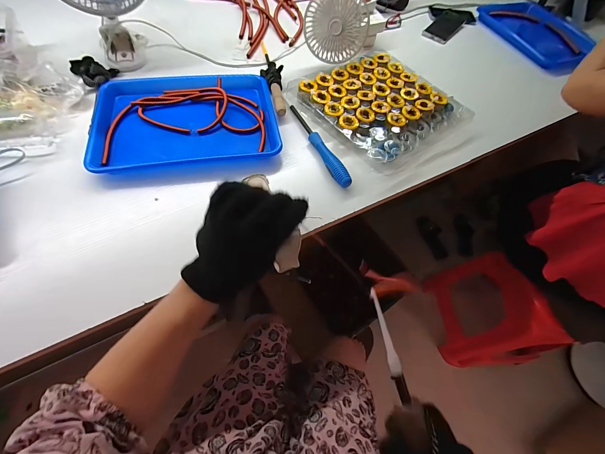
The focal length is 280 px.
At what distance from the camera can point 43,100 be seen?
1.758 ft

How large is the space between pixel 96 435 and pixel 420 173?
582mm

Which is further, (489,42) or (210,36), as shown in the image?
(489,42)

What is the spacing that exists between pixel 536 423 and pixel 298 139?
4.308 ft

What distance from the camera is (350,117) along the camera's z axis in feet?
1.839

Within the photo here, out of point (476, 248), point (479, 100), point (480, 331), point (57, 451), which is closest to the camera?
point (57, 451)

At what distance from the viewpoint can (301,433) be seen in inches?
20.49

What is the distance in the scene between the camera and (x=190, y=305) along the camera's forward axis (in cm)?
27.2

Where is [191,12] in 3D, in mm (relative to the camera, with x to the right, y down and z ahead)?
(-313, -601, 783)

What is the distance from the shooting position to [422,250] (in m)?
1.395

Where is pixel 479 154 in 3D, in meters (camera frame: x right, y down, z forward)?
(0.362, -0.148, 0.572)

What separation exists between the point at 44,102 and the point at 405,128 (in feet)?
2.329

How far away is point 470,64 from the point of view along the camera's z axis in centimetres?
76.4

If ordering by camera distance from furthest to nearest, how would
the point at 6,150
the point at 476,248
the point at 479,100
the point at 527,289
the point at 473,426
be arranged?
the point at 476,248 > the point at 473,426 > the point at 527,289 > the point at 479,100 > the point at 6,150

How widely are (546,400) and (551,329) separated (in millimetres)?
452

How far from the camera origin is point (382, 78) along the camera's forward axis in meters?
0.640

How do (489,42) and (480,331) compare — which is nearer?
(489,42)

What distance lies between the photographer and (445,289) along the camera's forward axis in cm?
109.9

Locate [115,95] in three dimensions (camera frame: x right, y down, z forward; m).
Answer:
(-0.383, -0.268, 0.570)

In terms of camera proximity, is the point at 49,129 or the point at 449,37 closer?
the point at 49,129

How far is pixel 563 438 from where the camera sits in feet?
3.160

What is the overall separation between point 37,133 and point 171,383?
0.504 metres

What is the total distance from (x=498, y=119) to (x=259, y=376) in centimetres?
77.7
